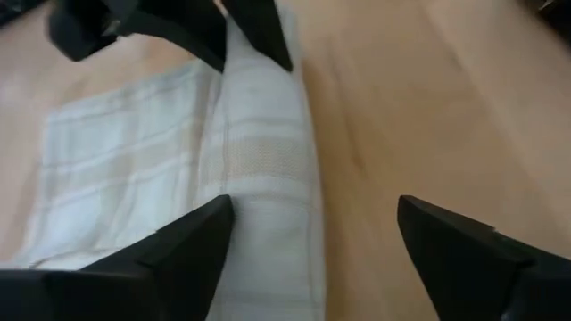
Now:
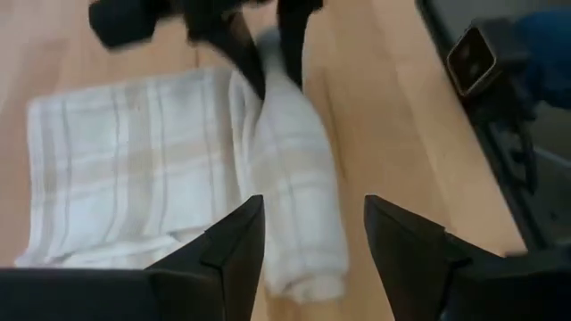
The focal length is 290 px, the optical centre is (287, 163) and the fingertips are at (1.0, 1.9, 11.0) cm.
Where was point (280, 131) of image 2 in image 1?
[233, 117]
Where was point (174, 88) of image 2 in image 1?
[161, 86]
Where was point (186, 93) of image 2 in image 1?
[172, 89]
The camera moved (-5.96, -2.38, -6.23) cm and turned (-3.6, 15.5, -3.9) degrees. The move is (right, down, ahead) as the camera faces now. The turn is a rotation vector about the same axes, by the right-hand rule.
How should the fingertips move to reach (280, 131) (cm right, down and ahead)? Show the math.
In image 1: (233, 117)
Lens distortion: small
With the camera's turn undone = (233, 117) rotated by (3.6, -15.5, 3.9) degrees = (148, 86)
Disparity in x = 148 - 280 = -132 px
Pixels from centre = 148 - 287 = -139 px
Depth = (focal length * move right - pixels from centre * move ahead) / disparity = (290 * (-5.96) - (-139) * (-6.23)) / (-132) = (-1728.4 - 865.97) / (-132) = -2594.37 / (-132) = 19.7 cm
Right of the camera = (x - centre x) * depth / focal length = (280 - 287) * 19.7 / 290 = -0.5 cm
Down from the camera = (y - centre y) * depth / focal length = (131 - 163) * 19.7 / 290 = -2.2 cm
From the fingertips = (right, down, depth) - fingertips = (-0.5, -2.2, 19.7) - (1.0, 1.9, 11.0) = (-1.5, -4.1, 8.7) cm
Between the fingers? no
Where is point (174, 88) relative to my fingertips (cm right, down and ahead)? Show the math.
In image 1: (161, 86)
Lens distortion: small
With the camera's turn undone = (161, 86) rotated by (3.6, -15.5, 3.9) degrees = (56, 37)
Disparity in x = 56 - 174 = -118 px
Pixels from centre = 56 - 287 = -231 px
Depth = (focal length * move right - pixels from centre * move ahead) / disparity = (290 * (-5.96) - (-231) * (-6.23)) / (-118) = (-1728.4 - 1439.13) / (-118) = -3167.53 / (-118) = 26.8 cm
Right of the camera = (x - centre x) * depth / focal length = (174 - 287) * 26.8 / 290 = -10.4 cm
Down from the camera = (y - centre y) * depth / focal length = (88 - 163) * 26.8 / 290 = -6.9 cm
From the fingertips = (right, down, depth) - fingertips = (-10.4, -6.9, 26.8) - (1.0, 1.9, 11.0) = (-11.4, -8.8, 15.8) cm
Between the fingers? no
